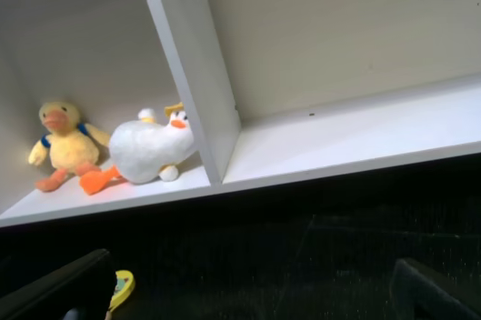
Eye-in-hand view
Input: Counting sideways only, which of the white bird plush seen at (150,145) or the yellow duck plush seen at (69,145) sits farther from the right side of the frame?
A. the yellow duck plush B. the white bird plush
Output: A
Input: If you're looking at the yellow duck plush seen at (69,145) in the image and want to look at the white bird plush seen at (150,145) next, which way do you shift your gaze, left or right?
A. right B. left
Output: A
